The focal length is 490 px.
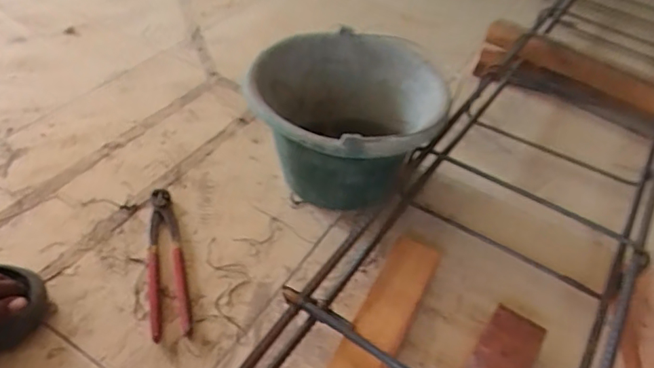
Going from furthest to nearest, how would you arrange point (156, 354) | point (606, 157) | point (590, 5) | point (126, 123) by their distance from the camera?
point (590, 5)
point (606, 157)
point (126, 123)
point (156, 354)

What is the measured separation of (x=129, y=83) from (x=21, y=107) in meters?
0.184

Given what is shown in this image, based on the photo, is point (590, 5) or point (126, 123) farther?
point (590, 5)

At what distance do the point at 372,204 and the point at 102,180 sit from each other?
1.292ft

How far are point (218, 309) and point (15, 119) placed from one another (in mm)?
503

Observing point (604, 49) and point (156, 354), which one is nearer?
point (156, 354)

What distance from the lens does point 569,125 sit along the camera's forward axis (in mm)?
993

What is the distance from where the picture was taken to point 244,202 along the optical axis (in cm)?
71.7

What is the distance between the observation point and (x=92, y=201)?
26.76 inches

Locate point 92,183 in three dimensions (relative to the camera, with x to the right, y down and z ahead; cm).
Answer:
(-33.9, 0.0, 71.4)

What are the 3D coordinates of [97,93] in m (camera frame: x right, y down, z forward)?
(-0.407, -0.160, 0.875)

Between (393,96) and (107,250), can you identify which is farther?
(393,96)

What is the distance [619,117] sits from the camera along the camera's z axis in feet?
3.364

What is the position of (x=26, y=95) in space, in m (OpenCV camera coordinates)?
(-0.510, -0.150, 0.837)

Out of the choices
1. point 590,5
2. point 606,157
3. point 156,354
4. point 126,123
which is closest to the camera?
point 156,354

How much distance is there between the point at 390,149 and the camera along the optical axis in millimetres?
586

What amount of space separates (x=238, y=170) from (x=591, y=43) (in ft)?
3.753

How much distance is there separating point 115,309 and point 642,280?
66.6cm

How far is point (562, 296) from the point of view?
0.637 metres

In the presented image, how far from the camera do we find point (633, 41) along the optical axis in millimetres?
1437

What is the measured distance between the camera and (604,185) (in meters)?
0.811

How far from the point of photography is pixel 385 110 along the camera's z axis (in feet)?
2.510

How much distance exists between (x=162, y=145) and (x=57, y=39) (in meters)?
0.381
